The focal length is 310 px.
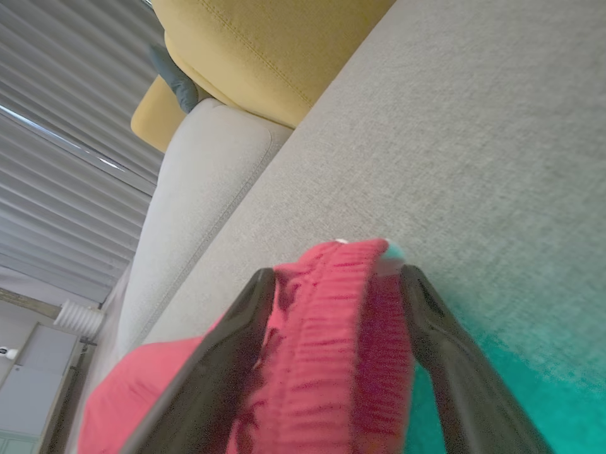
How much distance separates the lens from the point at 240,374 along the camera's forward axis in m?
0.077

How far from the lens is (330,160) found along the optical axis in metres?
0.209

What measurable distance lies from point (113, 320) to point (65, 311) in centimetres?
59.8

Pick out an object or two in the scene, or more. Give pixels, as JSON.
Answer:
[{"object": "garment", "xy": [320, 353]}]

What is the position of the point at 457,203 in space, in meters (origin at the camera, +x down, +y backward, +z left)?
(-0.009, -0.112, -0.058)

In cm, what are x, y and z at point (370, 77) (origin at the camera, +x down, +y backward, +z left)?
(-11.2, -23.6, -5.1)

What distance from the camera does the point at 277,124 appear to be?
61.9cm

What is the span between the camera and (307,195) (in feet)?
0.675

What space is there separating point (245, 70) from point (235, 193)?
18.6 cm

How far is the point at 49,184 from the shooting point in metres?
3.346

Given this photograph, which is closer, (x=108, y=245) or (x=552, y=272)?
(x=552, y=272)

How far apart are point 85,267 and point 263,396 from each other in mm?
4432

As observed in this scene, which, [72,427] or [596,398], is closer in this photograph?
[596,398]

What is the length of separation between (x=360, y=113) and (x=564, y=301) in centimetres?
17.2

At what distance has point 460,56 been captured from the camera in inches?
6.26

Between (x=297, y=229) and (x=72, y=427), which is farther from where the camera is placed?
(x=72, y=427)

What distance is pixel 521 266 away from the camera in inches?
3.35

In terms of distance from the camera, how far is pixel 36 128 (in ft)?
10.331
